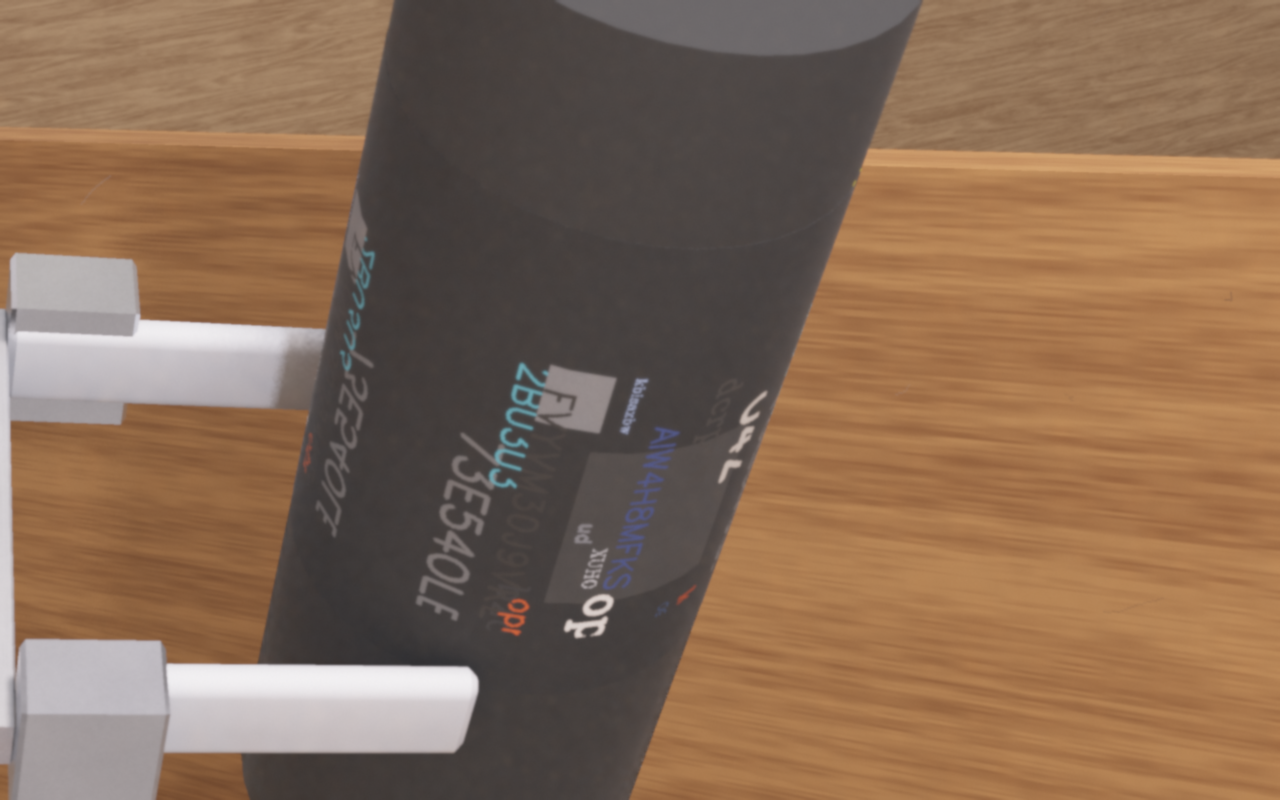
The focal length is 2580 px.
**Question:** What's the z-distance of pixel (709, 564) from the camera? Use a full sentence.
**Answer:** The camera is separated from pixel (709, 564) by 0.51 m.

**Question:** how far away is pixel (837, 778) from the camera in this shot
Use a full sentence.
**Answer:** The camera is separated from pixel (837, 778) by 0.82 m.

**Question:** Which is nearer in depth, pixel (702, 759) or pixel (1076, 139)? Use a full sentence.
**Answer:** Comparing pixel (702, 759) and pixel (1076, 139), the smaller distance from the camera belongs to pixel (702, 759).

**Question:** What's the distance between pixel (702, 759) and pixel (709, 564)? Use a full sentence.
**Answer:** Measured point to point, pixel (702, 759) and pixel (709, 564) are 0.35 m apart.

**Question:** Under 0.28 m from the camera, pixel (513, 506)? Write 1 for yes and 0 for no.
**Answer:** 0

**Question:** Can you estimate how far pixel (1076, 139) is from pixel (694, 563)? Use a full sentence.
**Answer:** The actual distance between pixel (694, 563) and pixel (1076, 139) is close to 2.58 m.

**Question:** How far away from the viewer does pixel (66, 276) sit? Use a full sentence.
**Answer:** The camera sees pixel (66, 276) at a depth of 0.54 m.

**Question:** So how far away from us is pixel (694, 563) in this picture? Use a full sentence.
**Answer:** Pixel (694, 563) sits 0.50 m from the camera.

